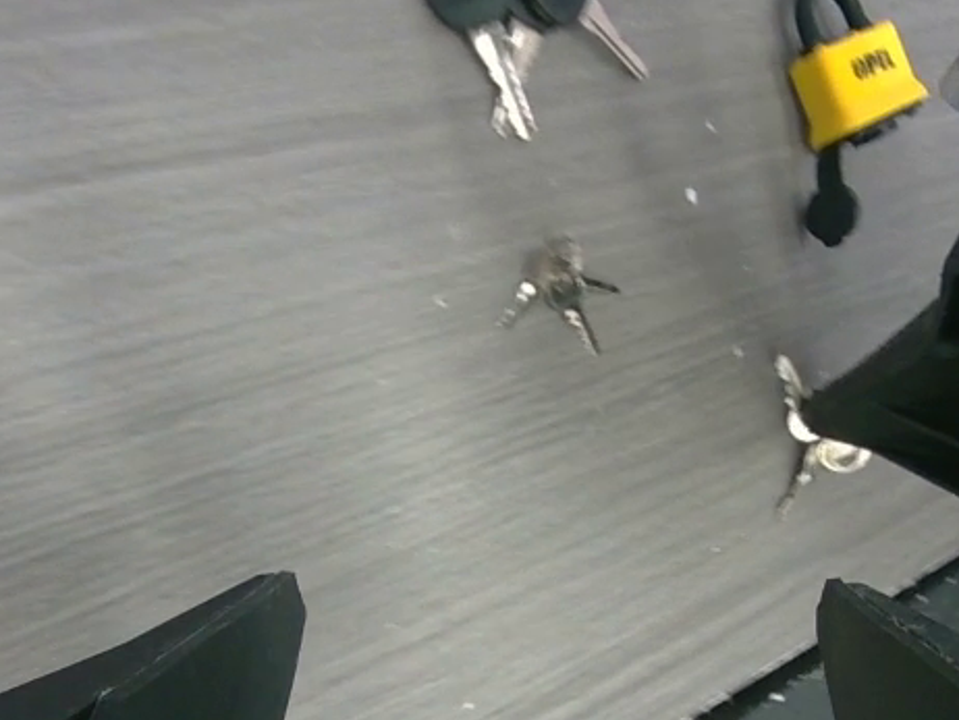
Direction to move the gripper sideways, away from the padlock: left.
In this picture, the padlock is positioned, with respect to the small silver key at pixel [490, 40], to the right.
